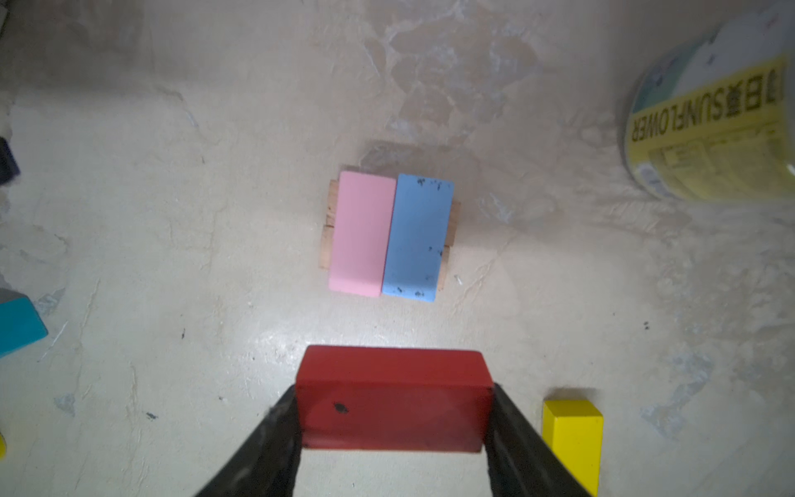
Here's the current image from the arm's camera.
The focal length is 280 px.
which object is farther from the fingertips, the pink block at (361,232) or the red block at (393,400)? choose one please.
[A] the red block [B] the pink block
[B] the pink block
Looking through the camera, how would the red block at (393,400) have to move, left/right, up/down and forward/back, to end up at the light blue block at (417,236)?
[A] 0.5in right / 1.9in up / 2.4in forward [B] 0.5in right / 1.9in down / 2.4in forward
[A] 0.5in right / 1.9in up / 2.4in forward
